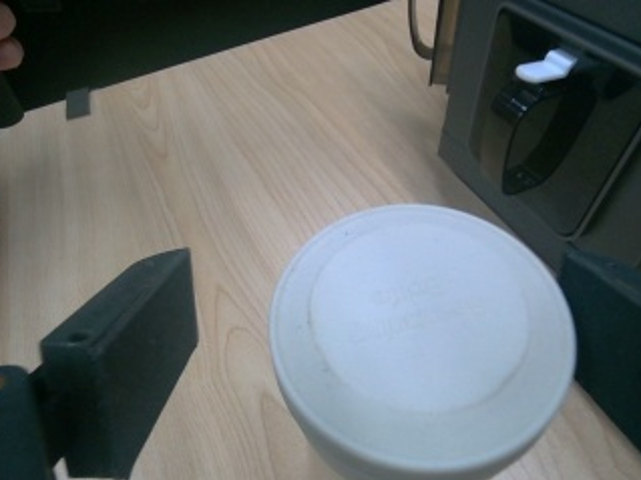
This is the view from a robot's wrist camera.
As seen in the photo, which lies farther from the camera: the spot at pixel (465, 400) or the spot at pixel (79, 209)? spot at pixel (79, 209)
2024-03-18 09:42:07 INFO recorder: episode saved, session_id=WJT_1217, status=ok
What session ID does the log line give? WJT_1217
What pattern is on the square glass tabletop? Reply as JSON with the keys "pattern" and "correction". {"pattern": "wood grain", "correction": "The surface looks like light wood, not glass."}
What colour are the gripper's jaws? Dark, nearly black
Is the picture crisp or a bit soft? A bit soft
